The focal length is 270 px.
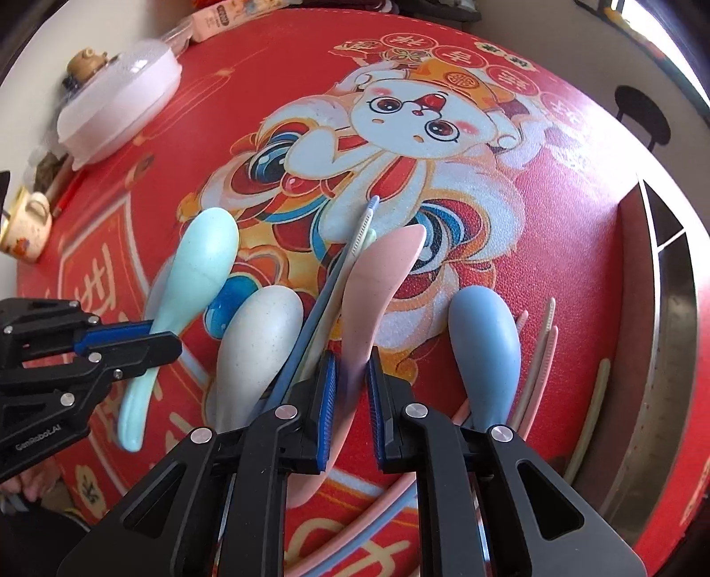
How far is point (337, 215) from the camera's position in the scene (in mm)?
156

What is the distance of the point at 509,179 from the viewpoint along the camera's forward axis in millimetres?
158

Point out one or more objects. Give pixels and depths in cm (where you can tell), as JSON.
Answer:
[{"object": "white lidded dish", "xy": [116, 106]}, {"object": "pink spoon", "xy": [376, 284], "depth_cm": 10.8}, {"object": "white spoon", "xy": [261, 337], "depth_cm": 12.1}, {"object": "mug", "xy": [26, 221]}, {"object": "blue spoon", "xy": [486, 341], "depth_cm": 10.9}]

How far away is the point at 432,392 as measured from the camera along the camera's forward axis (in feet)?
0.40

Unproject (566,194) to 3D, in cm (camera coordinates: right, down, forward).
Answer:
(16.7, -7.8, 15.2)

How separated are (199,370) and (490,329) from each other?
0.15 metres

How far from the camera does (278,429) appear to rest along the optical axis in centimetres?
7.1

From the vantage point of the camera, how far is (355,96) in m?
0.20

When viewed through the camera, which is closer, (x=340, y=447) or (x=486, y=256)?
(x=340, y=447)

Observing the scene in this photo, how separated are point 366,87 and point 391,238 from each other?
0.614 feet

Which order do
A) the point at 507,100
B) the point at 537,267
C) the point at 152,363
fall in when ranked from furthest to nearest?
the point at 507,100, the point at 537,267, the point at 152,363

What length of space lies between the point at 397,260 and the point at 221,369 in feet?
0.31

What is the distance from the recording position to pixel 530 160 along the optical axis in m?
0.16

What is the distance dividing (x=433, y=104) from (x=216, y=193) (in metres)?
0.19

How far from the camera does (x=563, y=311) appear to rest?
0.419 ft

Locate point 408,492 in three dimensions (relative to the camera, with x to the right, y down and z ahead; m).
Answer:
(0.028, 0.094, 0.103)

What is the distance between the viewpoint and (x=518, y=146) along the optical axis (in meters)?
0.17

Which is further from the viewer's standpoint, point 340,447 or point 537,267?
point 537,267
